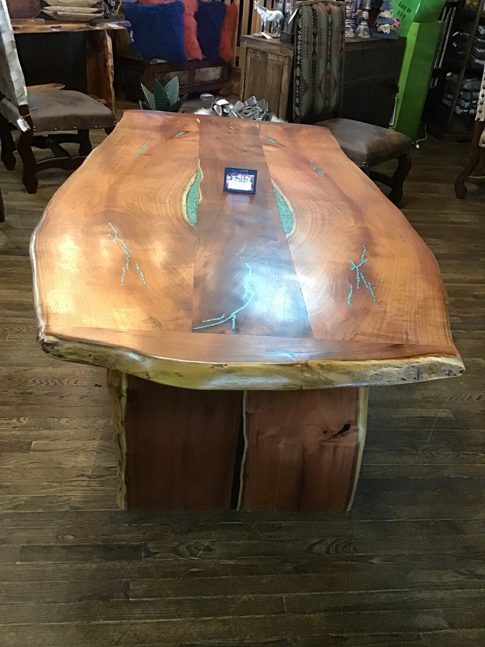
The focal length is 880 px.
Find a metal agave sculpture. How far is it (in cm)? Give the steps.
Position in the image: (163, 97)
Edge pixels: (139, 102), (187, 94)
Apparent size = √((187 - 139)² + (102 - 94)²) = 49 px
Actual size ≈ 26.3 cm
Depth = focal length · actual size / apparent size = 880 · 26.3 / 49 = 472.3 cm
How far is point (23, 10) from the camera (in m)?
6.45
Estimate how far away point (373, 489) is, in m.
3.27
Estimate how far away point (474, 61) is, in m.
7.16
